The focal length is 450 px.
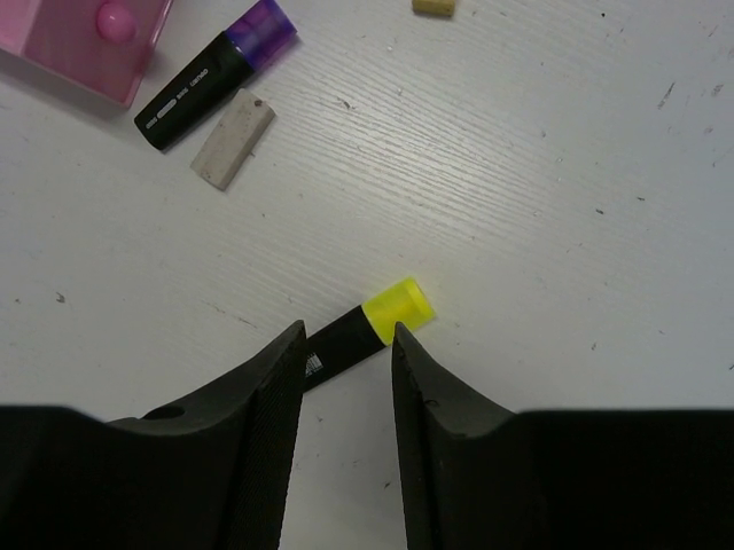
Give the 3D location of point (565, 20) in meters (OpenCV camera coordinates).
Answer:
(0.106, -0.140, 0.236)

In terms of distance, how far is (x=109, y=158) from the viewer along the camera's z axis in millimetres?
269

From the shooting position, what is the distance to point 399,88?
0.814 ft

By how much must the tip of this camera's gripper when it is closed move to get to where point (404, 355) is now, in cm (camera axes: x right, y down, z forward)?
(1.6, 0.2, -3.6)

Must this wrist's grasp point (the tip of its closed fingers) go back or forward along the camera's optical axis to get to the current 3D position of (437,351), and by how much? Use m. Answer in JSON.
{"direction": "forward", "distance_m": 0.106}

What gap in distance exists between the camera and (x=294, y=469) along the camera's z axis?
0.270 metres

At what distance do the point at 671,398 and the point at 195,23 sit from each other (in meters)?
0.342

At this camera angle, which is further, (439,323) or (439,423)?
(439,323)

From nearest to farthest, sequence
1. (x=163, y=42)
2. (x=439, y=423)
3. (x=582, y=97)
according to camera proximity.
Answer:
1. (x=439, y=423)
2. (x=582, y=97)
3. (x=163, y=42)

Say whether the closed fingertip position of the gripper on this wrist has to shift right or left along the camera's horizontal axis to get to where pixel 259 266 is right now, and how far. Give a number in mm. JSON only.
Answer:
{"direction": "left", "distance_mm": 57}

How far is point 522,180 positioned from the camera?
24.4 cm

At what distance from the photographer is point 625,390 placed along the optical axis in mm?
246

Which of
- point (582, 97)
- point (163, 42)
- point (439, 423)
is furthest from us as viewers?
point (163, 42)

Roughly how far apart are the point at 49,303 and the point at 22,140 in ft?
0.334

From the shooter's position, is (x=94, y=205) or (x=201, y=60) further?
(x=94, y=205)

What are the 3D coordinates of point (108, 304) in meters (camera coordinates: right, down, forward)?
(-0.160, 0.014, 0.275)

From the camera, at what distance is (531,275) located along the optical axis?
24.7 centimetres

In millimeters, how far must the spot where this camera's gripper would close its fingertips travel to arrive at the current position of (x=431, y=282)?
113

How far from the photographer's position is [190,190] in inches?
10.41

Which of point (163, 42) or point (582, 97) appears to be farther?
point (163, 42)

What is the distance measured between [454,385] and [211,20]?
0.857 feet

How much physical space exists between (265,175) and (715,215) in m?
0.246

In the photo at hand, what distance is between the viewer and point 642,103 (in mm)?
235

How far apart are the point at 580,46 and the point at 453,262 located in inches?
5.24

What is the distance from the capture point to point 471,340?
0.253 metres

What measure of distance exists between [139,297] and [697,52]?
1.112 feet

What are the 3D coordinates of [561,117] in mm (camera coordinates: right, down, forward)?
(104, -89, 240)
